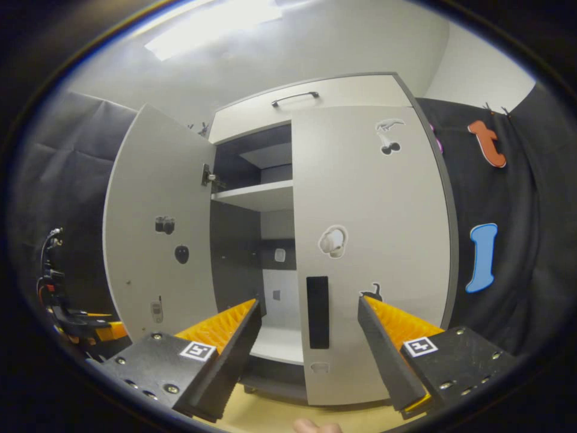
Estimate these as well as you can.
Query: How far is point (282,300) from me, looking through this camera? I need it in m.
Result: 0.645
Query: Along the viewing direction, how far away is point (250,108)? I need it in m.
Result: 0.436
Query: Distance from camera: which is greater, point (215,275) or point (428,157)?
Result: point (215,275)
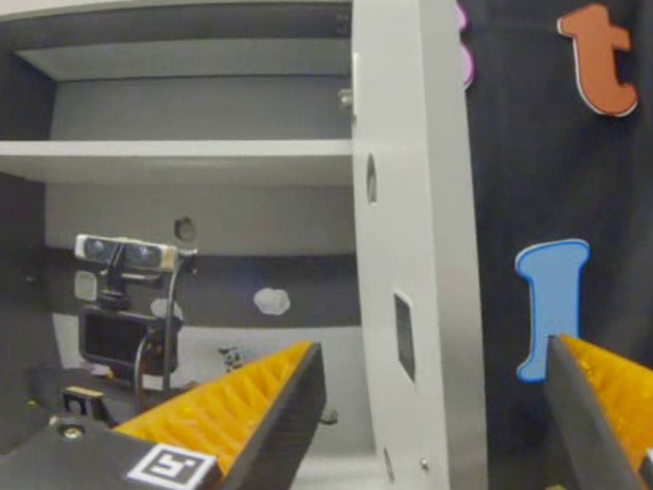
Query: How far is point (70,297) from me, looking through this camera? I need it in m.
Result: 0.678
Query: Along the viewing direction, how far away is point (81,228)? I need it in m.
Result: 0.679
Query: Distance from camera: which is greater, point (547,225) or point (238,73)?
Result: point (547,225)
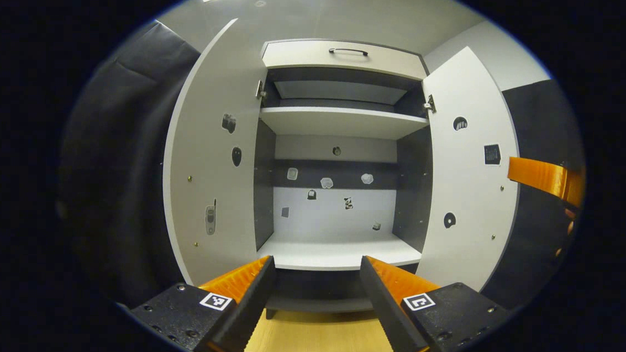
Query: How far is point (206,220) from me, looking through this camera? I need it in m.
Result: 0.212
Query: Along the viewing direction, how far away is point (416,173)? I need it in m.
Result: 0.496
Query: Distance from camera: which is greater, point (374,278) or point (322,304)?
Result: point (322,304)
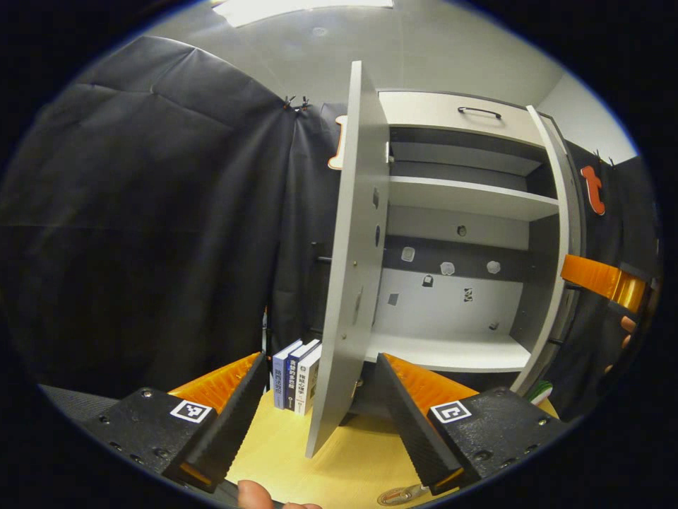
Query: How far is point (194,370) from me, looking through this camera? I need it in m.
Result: 0.488
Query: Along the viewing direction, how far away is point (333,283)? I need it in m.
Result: 0.216
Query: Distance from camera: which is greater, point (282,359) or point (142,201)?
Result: point (282,359)
